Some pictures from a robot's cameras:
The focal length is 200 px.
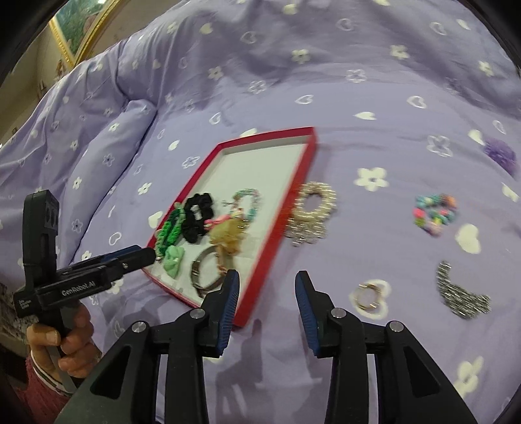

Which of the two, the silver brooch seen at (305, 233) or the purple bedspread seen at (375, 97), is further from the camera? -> the purple bedspread
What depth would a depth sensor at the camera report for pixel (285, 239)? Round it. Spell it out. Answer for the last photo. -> twenty-two centimetres
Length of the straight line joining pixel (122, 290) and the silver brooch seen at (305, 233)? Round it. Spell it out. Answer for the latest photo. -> thirty centimetres
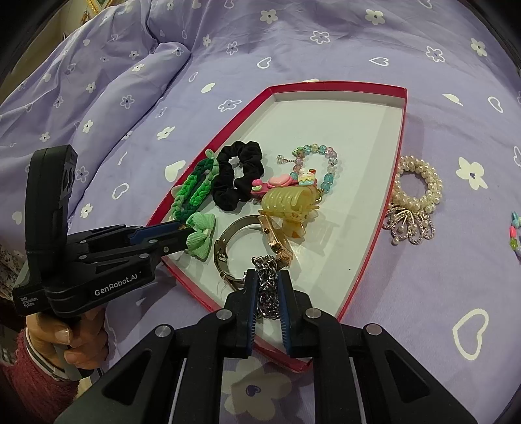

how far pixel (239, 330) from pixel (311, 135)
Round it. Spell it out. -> twenty centimetres
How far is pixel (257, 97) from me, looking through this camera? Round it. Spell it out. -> twenty-six centimetres
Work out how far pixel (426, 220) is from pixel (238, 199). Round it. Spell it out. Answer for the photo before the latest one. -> twenty-five centimetres
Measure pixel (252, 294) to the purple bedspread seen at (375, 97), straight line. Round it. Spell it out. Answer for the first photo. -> forty centimetres
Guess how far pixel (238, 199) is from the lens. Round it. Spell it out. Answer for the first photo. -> twenty-nine centimetres
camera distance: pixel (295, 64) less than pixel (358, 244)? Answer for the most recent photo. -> no
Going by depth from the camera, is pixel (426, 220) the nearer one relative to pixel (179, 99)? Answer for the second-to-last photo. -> yes
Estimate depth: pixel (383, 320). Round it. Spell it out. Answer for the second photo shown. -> ten centimetres
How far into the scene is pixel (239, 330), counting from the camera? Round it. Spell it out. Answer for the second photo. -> seven centimetres
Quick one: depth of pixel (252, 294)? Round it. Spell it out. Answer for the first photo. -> eighteen centimetres
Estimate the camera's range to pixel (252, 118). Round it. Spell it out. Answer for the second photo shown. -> twenty-six centimetres
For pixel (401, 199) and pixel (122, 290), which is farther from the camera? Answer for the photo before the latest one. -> pixel (122, 290)
